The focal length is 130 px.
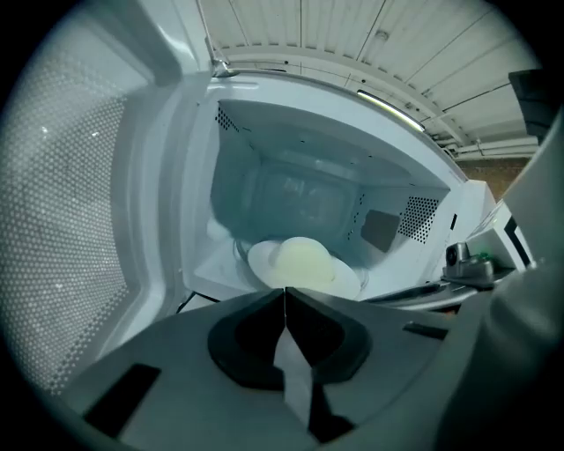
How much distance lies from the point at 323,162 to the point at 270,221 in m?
0.219

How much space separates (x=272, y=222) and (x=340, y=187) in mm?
226

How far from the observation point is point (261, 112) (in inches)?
4.26

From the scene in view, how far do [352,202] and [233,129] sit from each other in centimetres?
35.3

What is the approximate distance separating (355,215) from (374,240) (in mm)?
116

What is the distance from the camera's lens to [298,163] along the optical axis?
32.7 centimetres

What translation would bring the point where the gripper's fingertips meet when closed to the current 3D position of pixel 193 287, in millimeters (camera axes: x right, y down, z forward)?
(-114, 21, 22)

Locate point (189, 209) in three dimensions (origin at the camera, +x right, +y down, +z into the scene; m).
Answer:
(-0.088, -0.015, 0.110)

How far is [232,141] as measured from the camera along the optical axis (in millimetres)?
145

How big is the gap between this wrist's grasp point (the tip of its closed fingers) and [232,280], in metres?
0.080

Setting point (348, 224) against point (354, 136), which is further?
point (348, 224)

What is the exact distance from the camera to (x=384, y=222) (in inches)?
8.82

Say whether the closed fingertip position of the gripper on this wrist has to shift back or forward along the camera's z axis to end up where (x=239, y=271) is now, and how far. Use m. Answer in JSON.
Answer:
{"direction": "forward", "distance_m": 0.054}

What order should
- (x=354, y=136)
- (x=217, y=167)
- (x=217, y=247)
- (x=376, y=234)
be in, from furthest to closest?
1. (x=376, y=234)
2. (x=217, y=247)
3. (x=217, y=167)
4. (x=354, y=136)

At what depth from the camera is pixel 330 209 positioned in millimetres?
387

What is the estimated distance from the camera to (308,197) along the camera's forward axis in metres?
0.384

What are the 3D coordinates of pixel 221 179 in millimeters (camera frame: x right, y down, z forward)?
(-85, -63, 169)

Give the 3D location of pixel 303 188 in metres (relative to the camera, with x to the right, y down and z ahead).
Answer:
(0.060, -0.107, 0.376)

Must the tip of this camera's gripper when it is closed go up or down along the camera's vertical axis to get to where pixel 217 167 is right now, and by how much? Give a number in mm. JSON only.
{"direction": "up", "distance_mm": 122}

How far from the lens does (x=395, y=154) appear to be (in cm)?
11.3

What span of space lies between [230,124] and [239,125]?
0.054 feet

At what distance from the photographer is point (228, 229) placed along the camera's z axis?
0.240m

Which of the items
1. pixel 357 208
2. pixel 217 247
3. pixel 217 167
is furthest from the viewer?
pixel 357 208

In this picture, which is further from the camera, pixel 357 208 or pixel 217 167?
pixel 357 208

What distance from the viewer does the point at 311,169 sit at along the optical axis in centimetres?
34.6

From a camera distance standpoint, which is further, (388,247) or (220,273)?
(388,247)

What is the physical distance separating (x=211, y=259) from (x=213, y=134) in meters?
0.149
